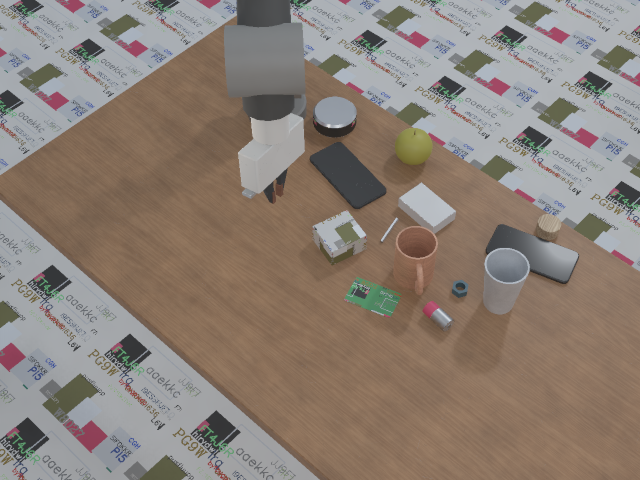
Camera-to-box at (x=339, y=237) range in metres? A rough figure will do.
1.7 m
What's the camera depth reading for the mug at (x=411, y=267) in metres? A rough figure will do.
1.6 m
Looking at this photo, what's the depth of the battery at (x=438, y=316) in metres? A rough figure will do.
1.6 m
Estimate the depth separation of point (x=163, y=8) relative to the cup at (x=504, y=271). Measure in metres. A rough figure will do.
1.8 m
